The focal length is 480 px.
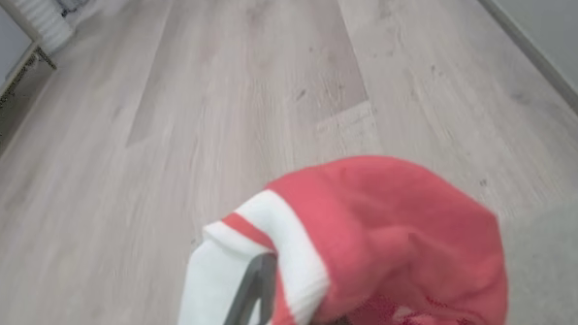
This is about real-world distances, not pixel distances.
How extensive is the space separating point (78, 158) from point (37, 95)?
0.992 meters

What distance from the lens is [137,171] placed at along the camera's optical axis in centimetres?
131.1

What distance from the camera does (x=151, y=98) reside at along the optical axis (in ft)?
5.323

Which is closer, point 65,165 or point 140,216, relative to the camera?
point 140,216

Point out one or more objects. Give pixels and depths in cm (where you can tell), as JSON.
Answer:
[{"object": "garment", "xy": [401, 240]}, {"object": "wooden floor", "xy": [245, 73], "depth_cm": 142.7}]

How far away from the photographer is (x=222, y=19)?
1.837 m

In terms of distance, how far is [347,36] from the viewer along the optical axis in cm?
129.9

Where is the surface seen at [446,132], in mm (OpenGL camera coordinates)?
(285, 52, -874)

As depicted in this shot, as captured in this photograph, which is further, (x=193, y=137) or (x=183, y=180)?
(x=193, y=137)

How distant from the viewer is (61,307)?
3.391 ft

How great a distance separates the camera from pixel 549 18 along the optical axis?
653 mm

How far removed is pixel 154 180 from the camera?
4.040 ft

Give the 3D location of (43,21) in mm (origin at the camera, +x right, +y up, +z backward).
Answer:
(-1371, 779, -2726)

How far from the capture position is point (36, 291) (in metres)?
1.126

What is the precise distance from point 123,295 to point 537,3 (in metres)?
0.892

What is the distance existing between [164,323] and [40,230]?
70.9cm

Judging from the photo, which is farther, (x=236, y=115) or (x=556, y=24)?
(x=236, y=115)

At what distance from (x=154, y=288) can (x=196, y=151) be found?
1.366 feet
